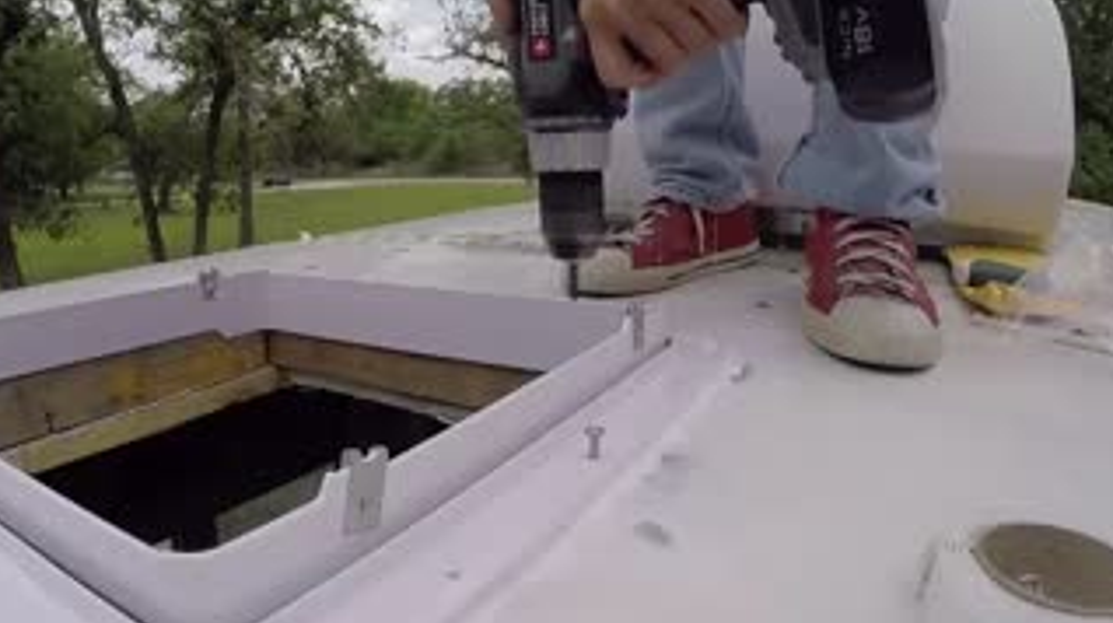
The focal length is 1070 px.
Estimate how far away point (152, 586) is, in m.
0.393
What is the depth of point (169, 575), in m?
0.389
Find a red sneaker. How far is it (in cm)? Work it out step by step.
Position in the image: (670, 250)
Edges: (579, 278), (750, 222)
Size in pixels = √((750 − 579)² + (278 − 222)²) = 180 px
Physical size ≈ 14.2 cm
Distance = focal length × physical size ÷ size in pixels = 1070 × 14.2 ÷ 180 = 84.4 cm
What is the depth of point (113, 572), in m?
0.405
